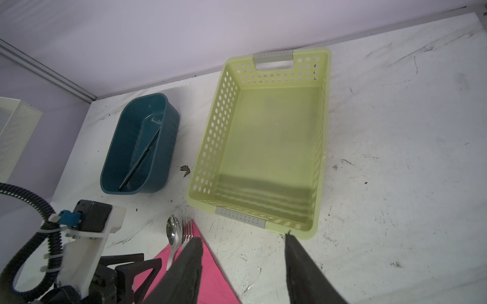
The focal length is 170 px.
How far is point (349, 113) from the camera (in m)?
0.33
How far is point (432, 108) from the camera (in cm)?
28.4
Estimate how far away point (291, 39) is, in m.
0.43
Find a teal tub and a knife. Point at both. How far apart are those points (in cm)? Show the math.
Teal tub: at (169, 136), depth ≈ 43.6 cm
Knife: at (139, 160), depth ≈ 46.1 cm
Difference across the image ≈ 10.7 cm
Depth difference = 46.1 - 43.6 = 2.5 cm
Straight-line distance = √(difference across the image² + depth difference²) = √(10.7² + 2.5²) = 11.0 cm
